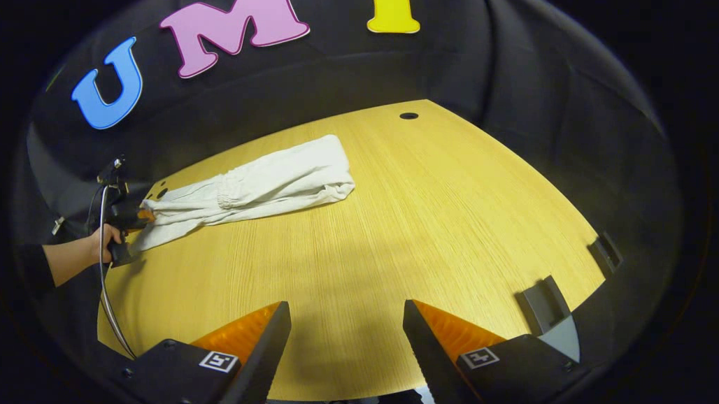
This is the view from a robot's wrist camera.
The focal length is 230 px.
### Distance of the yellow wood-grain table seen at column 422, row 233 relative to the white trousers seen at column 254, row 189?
approx. 31.7 cm

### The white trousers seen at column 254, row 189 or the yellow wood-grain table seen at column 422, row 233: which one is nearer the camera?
the yellow wood-grain table

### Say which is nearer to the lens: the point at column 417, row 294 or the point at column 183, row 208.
the point at column 417, row 294

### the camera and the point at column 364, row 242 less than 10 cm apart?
no

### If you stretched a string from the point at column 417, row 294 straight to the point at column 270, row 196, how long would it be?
approx. 31.9 cm

